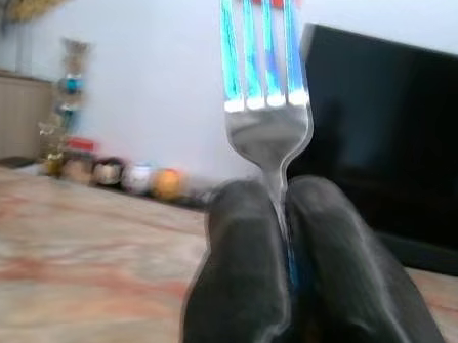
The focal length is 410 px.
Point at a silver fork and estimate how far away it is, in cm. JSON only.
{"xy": [267, 119], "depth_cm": 11.3}
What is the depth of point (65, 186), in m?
0.879
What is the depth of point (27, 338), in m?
0.349
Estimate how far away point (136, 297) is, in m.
0.460
